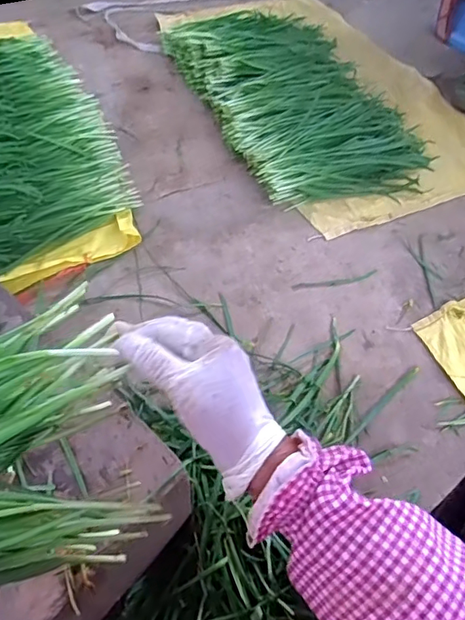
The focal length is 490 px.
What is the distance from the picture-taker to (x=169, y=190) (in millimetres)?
1055

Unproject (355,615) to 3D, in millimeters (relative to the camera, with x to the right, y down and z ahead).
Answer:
(73, 180, 291)

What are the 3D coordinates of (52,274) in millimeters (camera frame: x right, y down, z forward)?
(-323, -64, 890)

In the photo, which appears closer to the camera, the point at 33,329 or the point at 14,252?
the point at 33,329

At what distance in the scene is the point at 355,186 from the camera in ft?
3.43

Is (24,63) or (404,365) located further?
(24,63)

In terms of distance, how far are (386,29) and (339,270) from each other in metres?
1.09

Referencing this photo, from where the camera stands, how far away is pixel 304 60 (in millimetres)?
1205

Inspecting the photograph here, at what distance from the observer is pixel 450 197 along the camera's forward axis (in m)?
1.07

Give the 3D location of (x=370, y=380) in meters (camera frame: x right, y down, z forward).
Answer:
(0.229, 0.117, 0.819)

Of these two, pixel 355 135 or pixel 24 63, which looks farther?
pixel 24 63

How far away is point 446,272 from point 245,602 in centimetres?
69.1

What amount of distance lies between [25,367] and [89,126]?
0.86 m

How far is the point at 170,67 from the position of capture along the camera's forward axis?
1321mm

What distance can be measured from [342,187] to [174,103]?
1.661 feet

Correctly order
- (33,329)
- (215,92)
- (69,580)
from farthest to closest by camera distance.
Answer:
(215,92), (69,580), (33,329)

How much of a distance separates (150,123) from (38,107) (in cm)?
25.3

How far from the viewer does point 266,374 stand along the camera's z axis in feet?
2.66

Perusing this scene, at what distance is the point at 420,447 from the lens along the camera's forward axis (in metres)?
0.76

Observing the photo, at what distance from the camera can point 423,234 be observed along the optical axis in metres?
1.02

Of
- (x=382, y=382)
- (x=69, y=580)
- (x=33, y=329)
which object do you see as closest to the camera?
(x=33, y=329)

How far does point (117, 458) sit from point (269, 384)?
1.108 ft

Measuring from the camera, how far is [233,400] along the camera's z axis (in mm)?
304
